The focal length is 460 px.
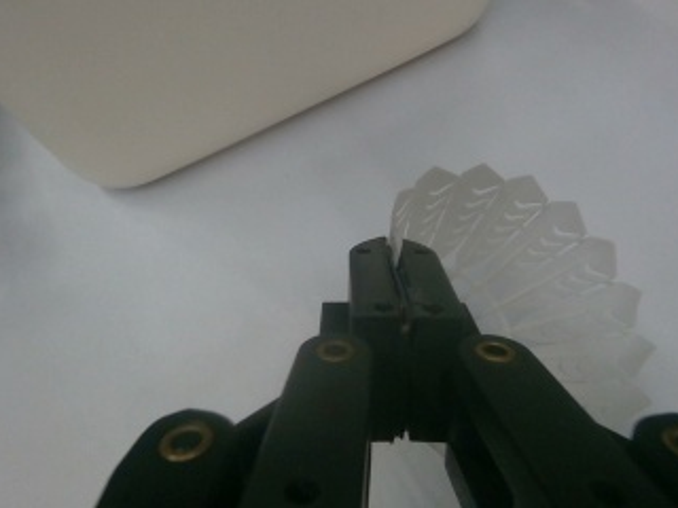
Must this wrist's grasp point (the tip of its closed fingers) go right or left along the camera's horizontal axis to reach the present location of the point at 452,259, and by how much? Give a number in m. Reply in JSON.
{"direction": "right", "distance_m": 0.032}

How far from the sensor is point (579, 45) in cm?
25.3

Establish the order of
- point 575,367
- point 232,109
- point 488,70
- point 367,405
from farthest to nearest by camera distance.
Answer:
point 488,70, point 232,109, point 575,367, point 367,405

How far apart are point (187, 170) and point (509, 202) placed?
156 mm

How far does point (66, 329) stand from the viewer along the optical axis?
0.201 meters

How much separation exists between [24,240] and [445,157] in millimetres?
209

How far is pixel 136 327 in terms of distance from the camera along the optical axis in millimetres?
198

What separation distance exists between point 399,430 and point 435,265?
0.120ft

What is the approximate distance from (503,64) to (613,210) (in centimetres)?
10.2

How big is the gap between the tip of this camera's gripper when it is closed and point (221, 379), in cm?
10.3

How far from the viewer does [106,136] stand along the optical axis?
0.189 m

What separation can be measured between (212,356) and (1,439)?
8.7 centimetres

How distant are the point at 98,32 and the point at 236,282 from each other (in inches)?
4.19

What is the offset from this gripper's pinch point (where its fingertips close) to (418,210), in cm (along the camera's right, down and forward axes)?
(1.9, -2.2, 5.6)

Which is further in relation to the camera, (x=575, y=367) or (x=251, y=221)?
(x=251, y=221)

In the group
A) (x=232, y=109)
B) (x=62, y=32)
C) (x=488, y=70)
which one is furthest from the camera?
(x=488, y=70)

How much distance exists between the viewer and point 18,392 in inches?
7.45

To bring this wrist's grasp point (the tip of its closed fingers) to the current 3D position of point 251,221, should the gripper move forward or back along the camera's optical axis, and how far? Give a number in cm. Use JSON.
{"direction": "forward", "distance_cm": 10.6}

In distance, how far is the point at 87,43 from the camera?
153 mm

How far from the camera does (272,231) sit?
215 millimetres

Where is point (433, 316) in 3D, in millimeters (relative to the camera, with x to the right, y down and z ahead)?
(16, 11, 79)

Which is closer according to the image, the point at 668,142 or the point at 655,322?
the point at 655,322

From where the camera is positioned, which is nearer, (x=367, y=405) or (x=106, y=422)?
(x=367, y=405)

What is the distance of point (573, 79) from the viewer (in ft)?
0.796

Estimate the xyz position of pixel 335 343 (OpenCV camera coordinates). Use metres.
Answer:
(0.000, 0.015, 0.075)

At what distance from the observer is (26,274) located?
0.214m

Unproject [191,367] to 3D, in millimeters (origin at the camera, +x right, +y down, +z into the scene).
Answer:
(-60, 47, 189)
